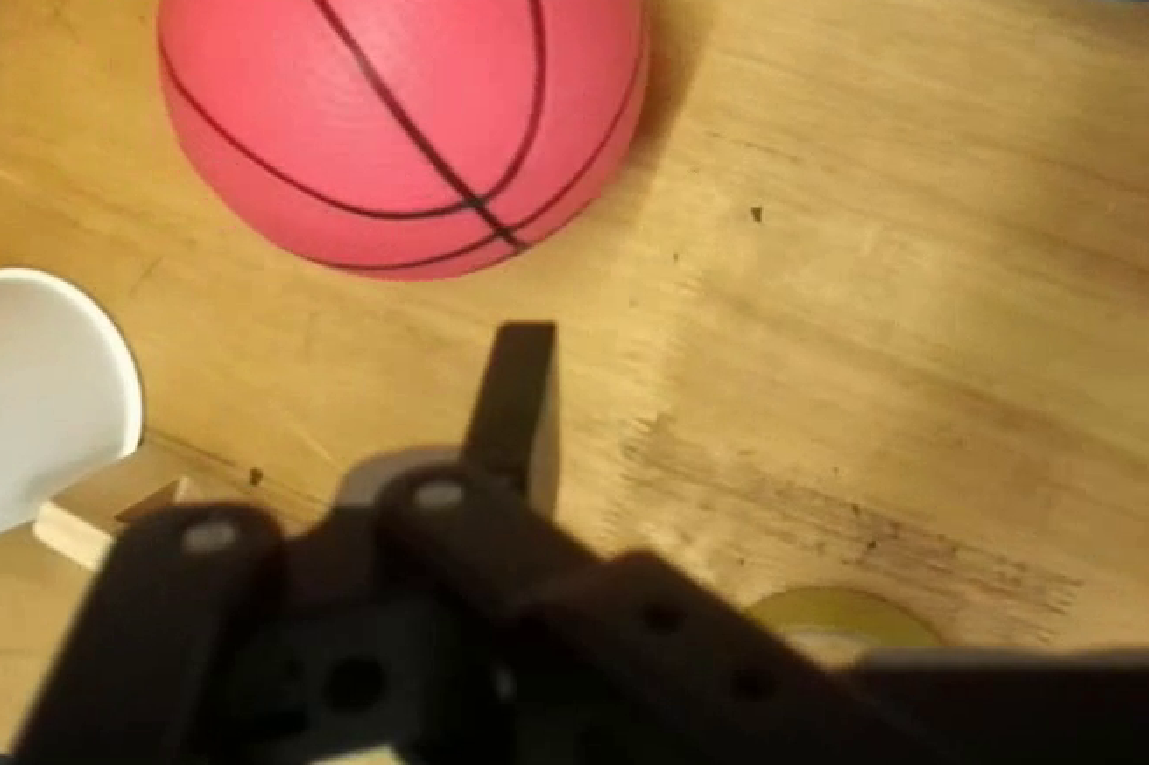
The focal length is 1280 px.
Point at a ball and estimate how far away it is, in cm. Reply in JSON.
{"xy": [403, 39], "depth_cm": 26.8}
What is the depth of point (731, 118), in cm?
36.7
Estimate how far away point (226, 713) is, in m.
0.10
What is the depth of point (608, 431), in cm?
39.4
